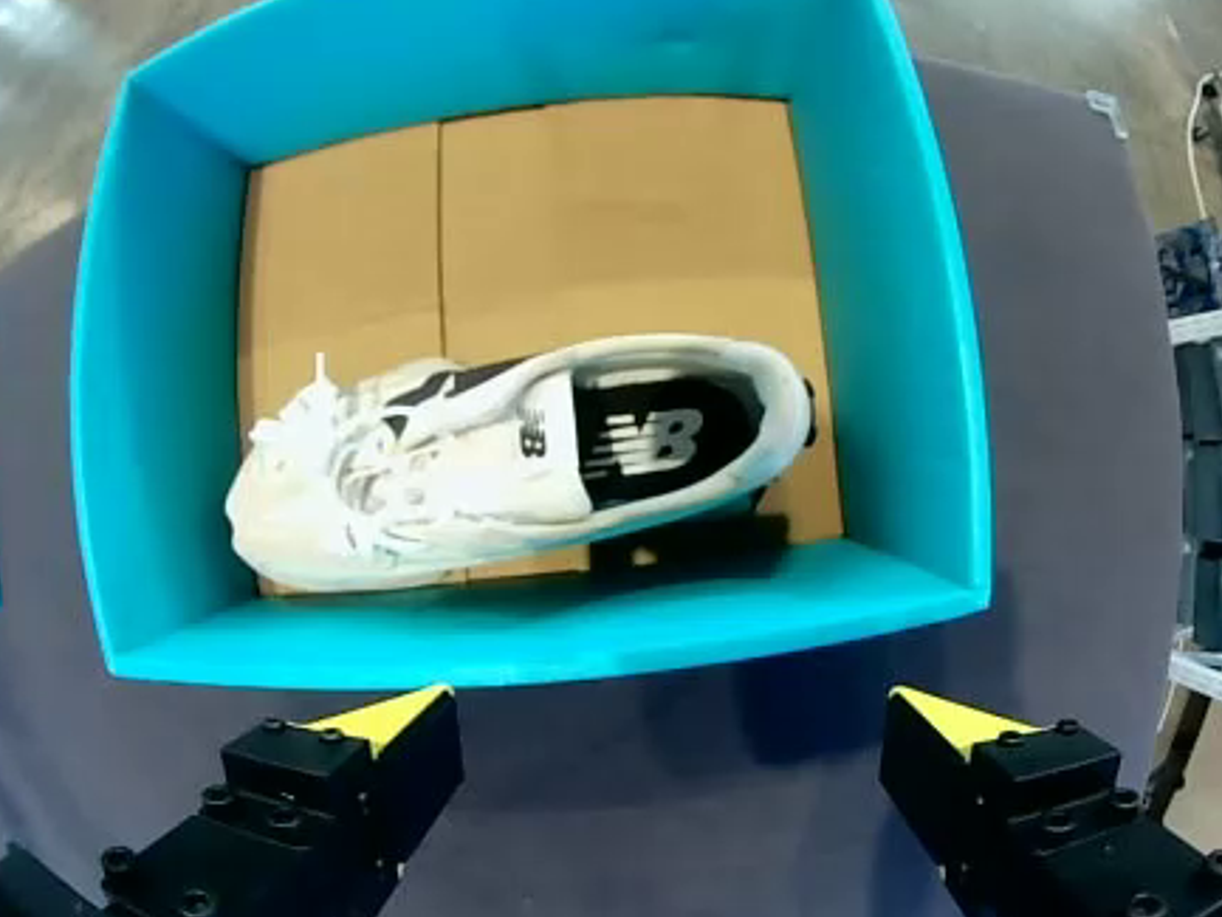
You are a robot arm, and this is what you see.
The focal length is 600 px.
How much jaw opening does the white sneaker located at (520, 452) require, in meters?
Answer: 0.070m
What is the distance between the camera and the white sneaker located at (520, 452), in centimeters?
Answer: 20.8cm
